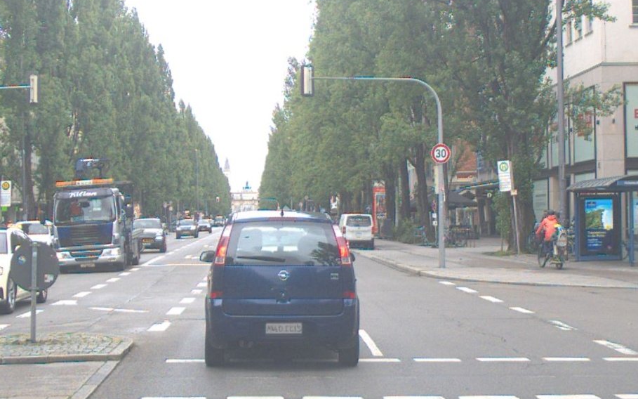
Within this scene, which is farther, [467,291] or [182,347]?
[467,291]

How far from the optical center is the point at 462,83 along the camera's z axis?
46038 mm

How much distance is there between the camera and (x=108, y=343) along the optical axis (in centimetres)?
1379

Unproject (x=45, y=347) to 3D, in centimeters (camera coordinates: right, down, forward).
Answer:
(-328, 168, 1346)

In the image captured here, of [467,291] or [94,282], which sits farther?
[94,282]

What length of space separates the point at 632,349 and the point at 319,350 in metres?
4.25

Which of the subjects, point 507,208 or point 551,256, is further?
point 507,208

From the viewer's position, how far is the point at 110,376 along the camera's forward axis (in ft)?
37.4

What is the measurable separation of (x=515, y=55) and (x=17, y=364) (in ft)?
109

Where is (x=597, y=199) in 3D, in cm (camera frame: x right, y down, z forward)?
(942, 2, 3867)

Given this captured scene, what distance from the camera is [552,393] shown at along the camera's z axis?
10.5 metres

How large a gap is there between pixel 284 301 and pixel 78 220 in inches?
1015

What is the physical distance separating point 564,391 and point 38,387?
4886 millimetres

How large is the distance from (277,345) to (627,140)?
4836 centimetres

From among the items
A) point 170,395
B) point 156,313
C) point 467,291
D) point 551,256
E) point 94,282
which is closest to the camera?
point 170,395

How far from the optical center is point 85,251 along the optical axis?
36.1 metres

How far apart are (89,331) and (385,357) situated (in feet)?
16.4

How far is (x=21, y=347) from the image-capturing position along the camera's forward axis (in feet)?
44.5

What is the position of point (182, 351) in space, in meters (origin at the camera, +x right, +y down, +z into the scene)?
(-1.65, 1.75, 13.67)

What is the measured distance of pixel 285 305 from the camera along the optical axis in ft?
37.5

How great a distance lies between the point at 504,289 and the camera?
87.5 feet

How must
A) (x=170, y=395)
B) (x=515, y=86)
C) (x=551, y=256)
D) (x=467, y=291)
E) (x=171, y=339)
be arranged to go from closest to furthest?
(x=170, y=395)
(x=171, y=339)
(x=467, y=291)
(x=551, y=256)
(x=515, y=86)

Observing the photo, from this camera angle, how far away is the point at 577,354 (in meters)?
13.6
